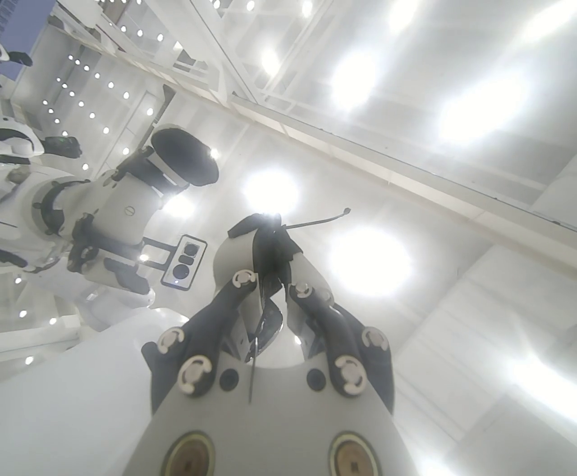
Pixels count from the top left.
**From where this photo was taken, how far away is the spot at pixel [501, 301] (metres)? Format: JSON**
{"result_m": 3.13}

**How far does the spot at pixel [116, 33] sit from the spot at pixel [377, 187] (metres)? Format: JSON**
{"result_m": 8.13}

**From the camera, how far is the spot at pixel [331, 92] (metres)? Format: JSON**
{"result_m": 4.31}

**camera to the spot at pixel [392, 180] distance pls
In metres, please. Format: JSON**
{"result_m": 3.68}

